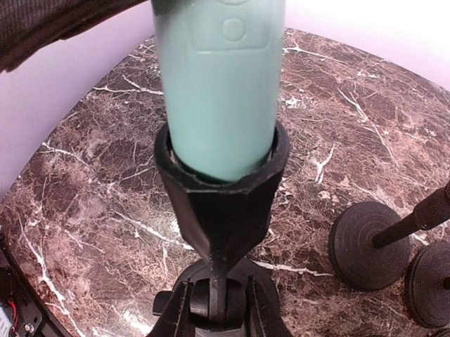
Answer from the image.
Which way across the photo must the green microphone at 221,45 be dragged so that it reaches the black stand at 368,240? Answer right or left.
=> right
Is the green microphone at 221,45 closer to the camera than the black stand at 368,240? Answer closer if so, farther if not.
=> closer
To get the green microphone at 221,45 onto the black stand at 368,240, is the required image direction down or up?
=> down
